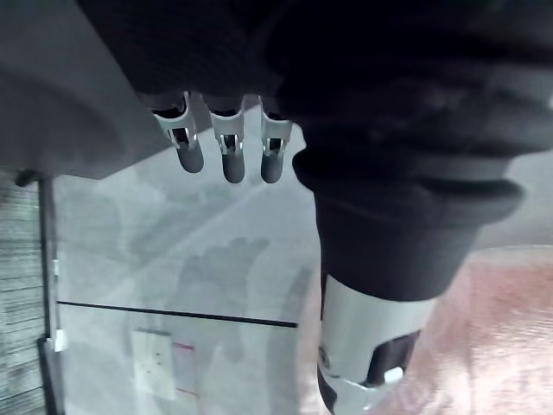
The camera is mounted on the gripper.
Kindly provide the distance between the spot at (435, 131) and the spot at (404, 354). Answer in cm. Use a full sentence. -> A straight line from the spot at (435, 131) to the spot at (404, 354) would be 6.8 centimetres long.
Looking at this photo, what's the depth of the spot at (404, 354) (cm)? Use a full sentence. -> The camera sees the spot at (404, 354) at a depth of 7.9 centimetres.
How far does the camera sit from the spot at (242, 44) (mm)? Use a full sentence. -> The z-distance from the camera to the spot at (242, 44) is 48 millimetres.
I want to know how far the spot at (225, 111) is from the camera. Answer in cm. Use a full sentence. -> From where the picture was taken, the spot at (225, 111) is about 13.0 centimetres away.
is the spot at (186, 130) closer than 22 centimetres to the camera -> Yep
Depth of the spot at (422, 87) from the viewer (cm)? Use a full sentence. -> The spot at (422, 87) appears at a camera distance of 4.4 centimetres.
